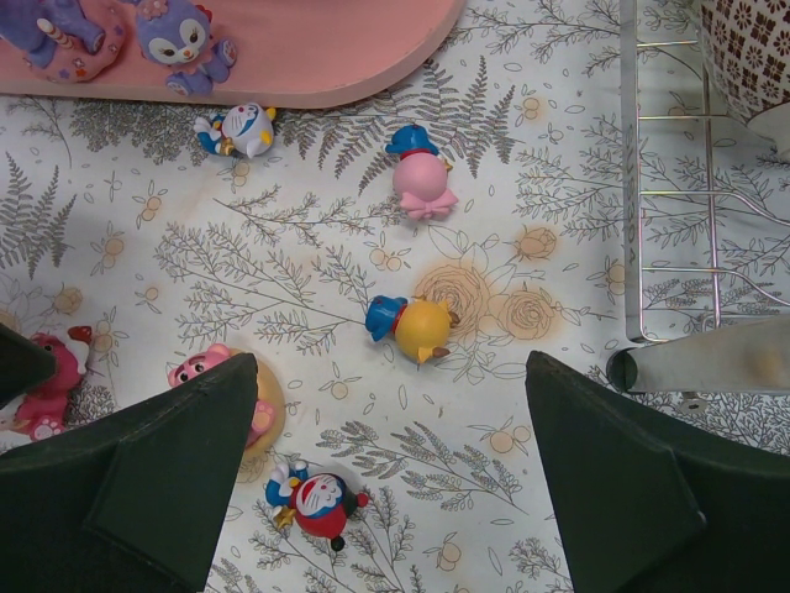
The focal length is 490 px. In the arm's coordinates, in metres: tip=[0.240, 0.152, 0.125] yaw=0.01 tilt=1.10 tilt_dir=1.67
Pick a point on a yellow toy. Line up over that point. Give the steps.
Yellow toy: pixel (421, 324)
Going straight down, the gripper lands at: (427, 384)
Offset right in the image ≈ 0.000 m
Offset up in the image ≈ 0.028 m
Image right, in the arm's axes = (cos(yaw), sin(yaw)) = (cos(0.01), sin(0.01)) = (1.000, 0.010)
Image up, in the arm's axes = (-sin(yaw), cos(yaw)) = (-0.010, 1.000)
Move = offset right · image right + offset up · image up = 0.000 · (1.000, 0.010) + 0.028 · (-0.010, 1.000) = (0.000, 0.028) m
Goal = tip + move = (0.240, 0.152) + (0.000, 0.028) = (0.240, 0.180) m
Distance to move = √(0.000² + 0.028²) = 0.028 m
Lined up to begin with (within 0.02 m)? 0.028 ≥ 0.02, so no
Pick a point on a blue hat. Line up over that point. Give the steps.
Blue hat: pixel (412, 136)
Going straight down, the gripper lands at: (427, 384)
Offset right in the image ≈ -0.005 m
Offset up in the image ≈ 0.132 m
Image right, in the arm's axes = (cos(yaw), sin(yaw)) = (cos(0.01), sin(0.01)) = (1.000, 0.010)
Image up, in the arm's axes = (-sin(yaw), cos(yaw)) = (-0.010, 1.000)
Move = offset right · image right + offset up · image up = -0.005 · (1.000, 0.010) + 0.132 · (-0.010, 1.000) = (-0.006, 0.132) m
Goal = tip + move = (0.240, 0.152) + (-0.006, 0.132) = (0.234, 0.284) m
Distance to move = √((-0.006)² + 0.132²) = 0.132 m
Lined up to begin with (within 0.02 m)? 0.132 ≥ 0.02, so no
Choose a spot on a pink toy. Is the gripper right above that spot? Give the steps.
Pink toy: pixel (40, 414)
Going straight down, the gripper lands at: (427, 384)
Offset right in the image ≈ -0.208 m
Offset up in the image ≈ -0.018 m
Image right, in the arm's axes = (cos(yaw), sin(yaw)) = (cos(0.01), sin(0.01)) = (1.000, 0.010)
Image up, in the arm's axes = (-sin(yaw), cos(yaw)) = (-0.010, 1.000)
Move = offset right · image right + offset up · image up = -0.208 · (1.000, 0.010) + (-0.018) · (-0.010, 1.000) = (-0.208, -0.020) m
Goal = tip + move = (0.240, 0.152) + (-0.208, -0.020) = (0.032, 0.132) m
Distance to move = √((-0.208)² + (-0.020)²) = 0.209 m
Lined up (within 0.02 m)? 0.209 ≥ 0.02, so no
